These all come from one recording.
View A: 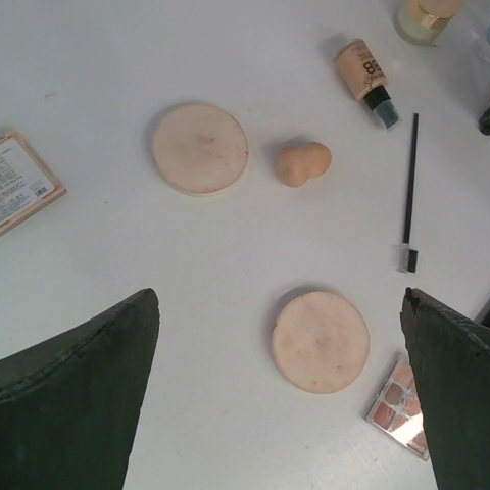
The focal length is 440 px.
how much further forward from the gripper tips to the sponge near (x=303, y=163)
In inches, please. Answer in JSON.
{"result_in": 9.0}
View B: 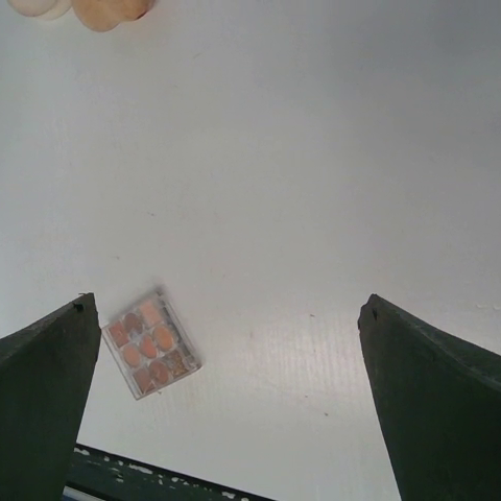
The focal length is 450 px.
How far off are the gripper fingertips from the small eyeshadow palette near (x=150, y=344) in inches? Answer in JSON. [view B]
{"result_in": 8.4}
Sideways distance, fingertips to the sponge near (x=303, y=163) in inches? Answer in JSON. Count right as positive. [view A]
{"right_in": 0.8}
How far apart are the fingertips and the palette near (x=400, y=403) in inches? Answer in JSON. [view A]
{"result_in": 11.7}
